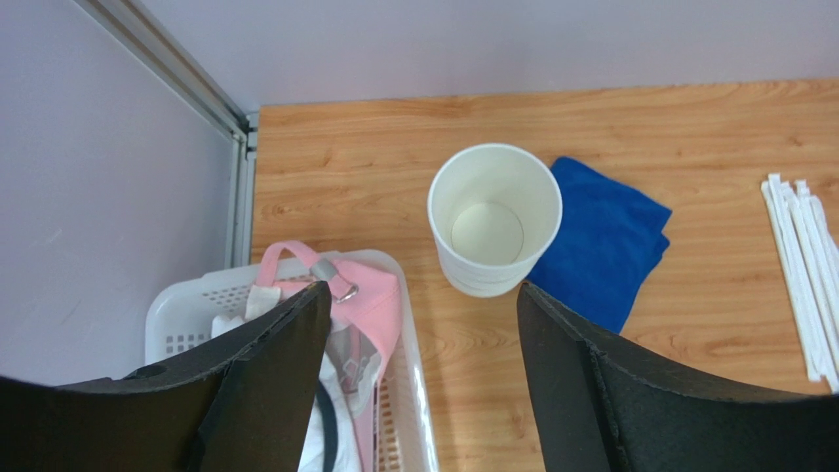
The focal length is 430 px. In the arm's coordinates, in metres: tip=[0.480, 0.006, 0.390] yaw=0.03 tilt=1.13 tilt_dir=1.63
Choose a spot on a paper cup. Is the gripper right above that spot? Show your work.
Paper cup: at (493, 194)
Going straight down, the gripper lands at: (442, 334)
Error right in the picture ≈ 0.046 m
Error up in the picture ≈ 0.109 m
Picture right, in the arm's axes = (cos(yaw), sin(yaw)) = (cos(0.03), sin(0.03)) = (1.000, 0.030)
Picture up, in the arm's axes = (-sin(yaw), cos(yaw)) = (-0.030, 1.000)
Move = error right * picture right + error up * picture up = 0.046 * (1.000, 0.030) + 0.109 * (-0.030, 1.000) = (0.043, 0.110) m
New position = tip + move = (0.480, 0.006) + (0.043, 0.110) = (0.523, 0.116) m
Distance to move = sqrt(0.043^2 + 0.110^2) = 0.118 m
Lined up (within 0.02 m)? 0.118 >= 0.02, so no
